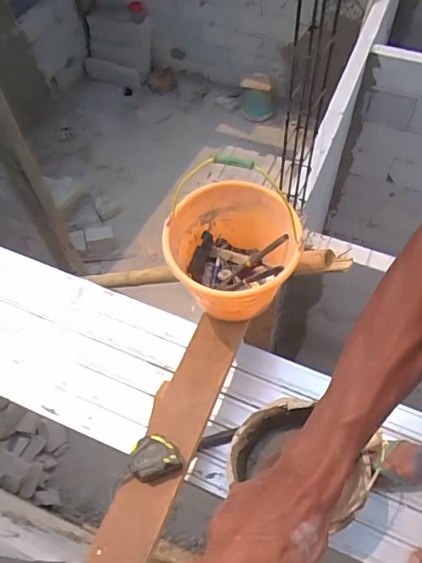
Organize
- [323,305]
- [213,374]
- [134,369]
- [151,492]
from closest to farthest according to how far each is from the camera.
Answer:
1. [151,492]
2. [213,374]
3. [134,369]
4. [323,305]

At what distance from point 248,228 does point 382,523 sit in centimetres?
75.5

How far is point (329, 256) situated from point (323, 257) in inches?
1.08

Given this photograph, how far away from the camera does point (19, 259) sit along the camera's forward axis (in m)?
1.563

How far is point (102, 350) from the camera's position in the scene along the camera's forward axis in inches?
52.86

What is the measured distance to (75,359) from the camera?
132.8 centimetres

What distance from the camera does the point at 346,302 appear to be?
1862mm

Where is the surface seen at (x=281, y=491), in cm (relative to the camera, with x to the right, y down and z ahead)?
(5.8, 17.2, 38.6)

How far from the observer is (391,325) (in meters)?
0.379

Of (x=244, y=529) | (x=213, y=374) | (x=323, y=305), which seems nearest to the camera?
(x=244, y=529)

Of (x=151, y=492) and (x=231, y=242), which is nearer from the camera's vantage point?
(x=151, y=492)

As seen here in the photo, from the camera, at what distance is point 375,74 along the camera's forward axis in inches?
80.71

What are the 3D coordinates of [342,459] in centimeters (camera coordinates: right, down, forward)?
(10.4, 14.0, 36.9)

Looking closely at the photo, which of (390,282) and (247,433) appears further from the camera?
(247,433)

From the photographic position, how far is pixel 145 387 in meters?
1.282

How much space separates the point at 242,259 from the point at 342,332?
1034 millimetres

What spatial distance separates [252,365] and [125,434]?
36.8 cm

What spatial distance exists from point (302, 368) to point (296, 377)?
30 mm

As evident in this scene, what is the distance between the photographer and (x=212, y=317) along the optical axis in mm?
1121

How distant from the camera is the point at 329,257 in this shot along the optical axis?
1.194 meters

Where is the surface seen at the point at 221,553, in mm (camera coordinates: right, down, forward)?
(9, 211, 368)

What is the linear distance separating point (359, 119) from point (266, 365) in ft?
5.092

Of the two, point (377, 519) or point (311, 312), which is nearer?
point (377, 519)
